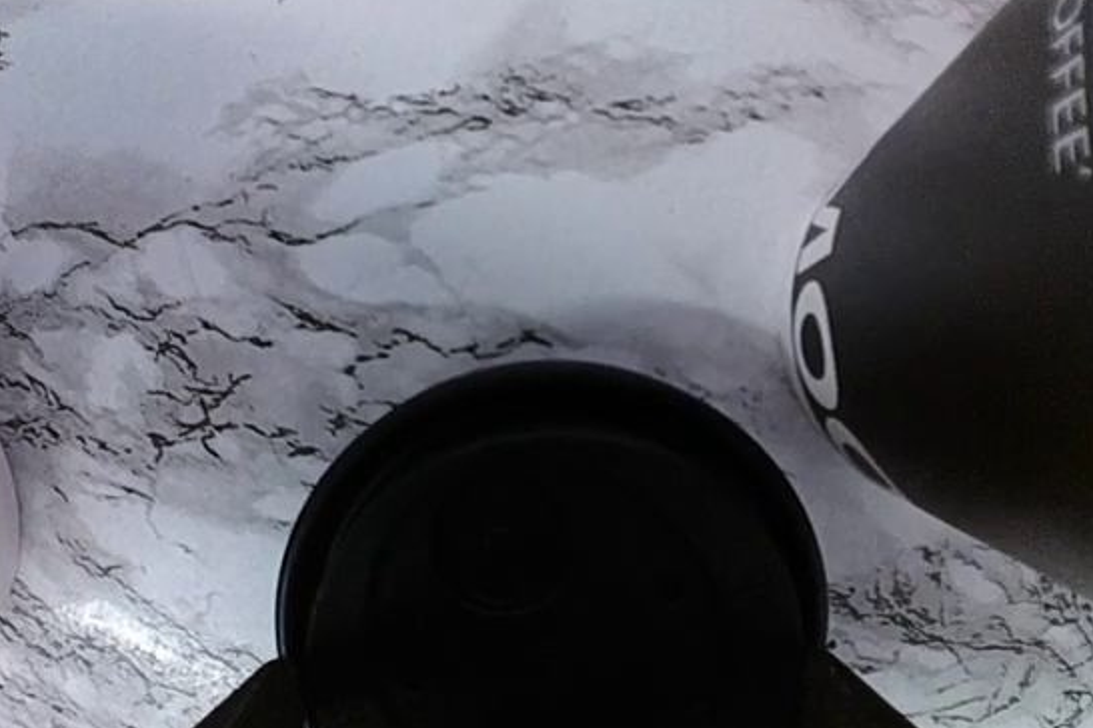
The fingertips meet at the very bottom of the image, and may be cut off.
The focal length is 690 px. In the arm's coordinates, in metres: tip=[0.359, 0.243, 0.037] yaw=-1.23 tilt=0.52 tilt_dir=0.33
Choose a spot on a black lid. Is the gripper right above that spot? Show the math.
Black lid: at (549, 617)
Going straight down, the gripper lands at: (547, 701)
Error right in the picture ≈ 0.000 m
Error up in the picture ≈ 0.016 m
Picture right, in the arm's axes = (cos(yaw), sin(yaw)) = (cos(-1.23), sin(-1.23)) = (0.334, -0.942)
Picture up, in the arm's axes = (-sin(yaw), cos(yaw)) = (0.942, 0.334)
Move = error right · picture right + error up · picture up = 0.000 · (0.334, -0.942) + 0.016 · (0.942, 0.334) = (0.015, 0.005) m
Target = tip + move = (0.359, 0.243) + (0.015, 0.005) = (0.374, 0.248) m
Length of the move = √(0.015² + 0.005²) = 0.016 m
Lined up (within 0.02 m)? 0.016 < 0.02, so yes
